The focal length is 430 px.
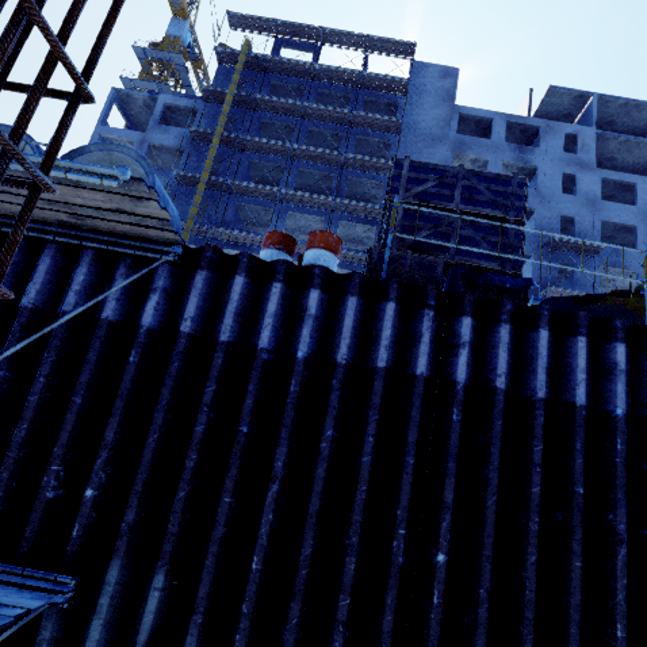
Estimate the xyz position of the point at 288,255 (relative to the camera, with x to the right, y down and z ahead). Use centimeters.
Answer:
(-53, -107, 702)

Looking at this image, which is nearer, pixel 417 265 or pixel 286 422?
pixel 286 422

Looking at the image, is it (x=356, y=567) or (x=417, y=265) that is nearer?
(x=356, y=567)

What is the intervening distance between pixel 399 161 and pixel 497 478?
528 cm

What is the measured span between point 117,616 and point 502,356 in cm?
528

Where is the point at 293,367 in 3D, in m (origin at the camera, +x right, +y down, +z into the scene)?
(-0.37, 0.55, 5.37)

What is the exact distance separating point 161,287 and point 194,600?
368cm

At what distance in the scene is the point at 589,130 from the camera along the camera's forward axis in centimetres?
3597

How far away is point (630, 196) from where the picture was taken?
3642 centimetres

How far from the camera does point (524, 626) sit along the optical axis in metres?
4.34

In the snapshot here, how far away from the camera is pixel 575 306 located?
10.2 m

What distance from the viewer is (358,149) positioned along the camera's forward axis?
126 ft

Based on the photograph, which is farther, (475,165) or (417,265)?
(475,165)

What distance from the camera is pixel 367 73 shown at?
35886mm

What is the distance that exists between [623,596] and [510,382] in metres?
2.59

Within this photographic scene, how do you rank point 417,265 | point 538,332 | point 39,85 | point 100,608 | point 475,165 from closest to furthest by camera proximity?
point 39,85 → point 100,608 → point 538,332 → point 417,265 → point 475,165

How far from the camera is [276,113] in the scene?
1441 inches

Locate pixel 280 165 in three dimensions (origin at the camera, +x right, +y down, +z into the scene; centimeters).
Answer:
(-328, -1241, 3542)

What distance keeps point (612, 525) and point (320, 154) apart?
3335cm

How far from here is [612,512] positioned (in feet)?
15.5

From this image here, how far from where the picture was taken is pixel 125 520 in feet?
15.8

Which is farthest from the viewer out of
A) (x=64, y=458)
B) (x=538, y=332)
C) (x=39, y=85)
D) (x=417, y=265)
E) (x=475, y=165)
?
(x=475, y=165)

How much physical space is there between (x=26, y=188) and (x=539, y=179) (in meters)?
39.2
